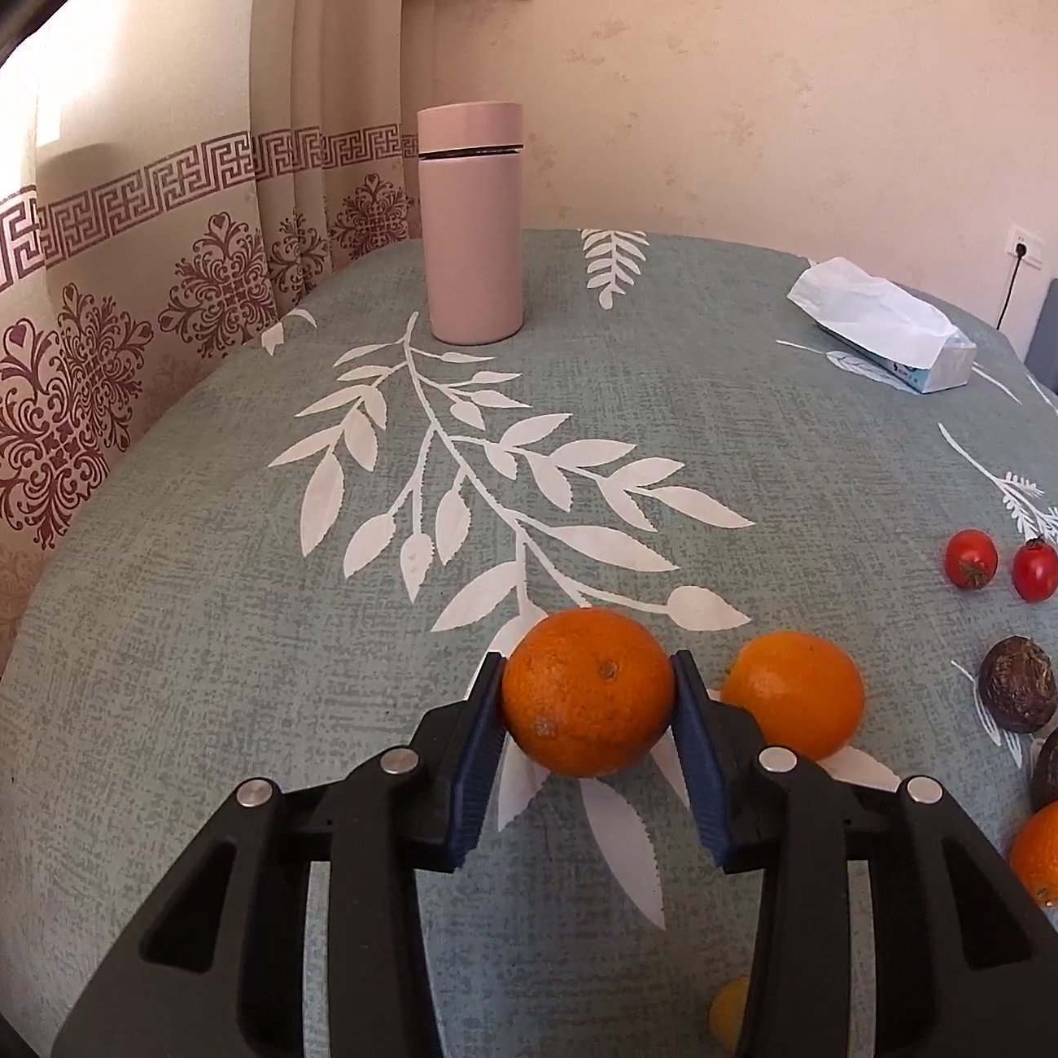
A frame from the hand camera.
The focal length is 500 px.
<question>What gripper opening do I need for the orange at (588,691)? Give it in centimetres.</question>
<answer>Something like 3.7 cm.</answer>
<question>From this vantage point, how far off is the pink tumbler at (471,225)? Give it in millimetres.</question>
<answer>The pink tumbler at (471,225) sits about 249 mm away.</answer>
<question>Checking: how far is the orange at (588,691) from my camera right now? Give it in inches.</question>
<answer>Roughly 3.8 in from the viewpoint.</answer>
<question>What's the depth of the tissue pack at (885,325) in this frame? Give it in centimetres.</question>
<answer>Depth: 28.9 cm.</answer>
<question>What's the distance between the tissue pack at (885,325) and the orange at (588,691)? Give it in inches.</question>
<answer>Somewhere around 13.3 in.</answer>
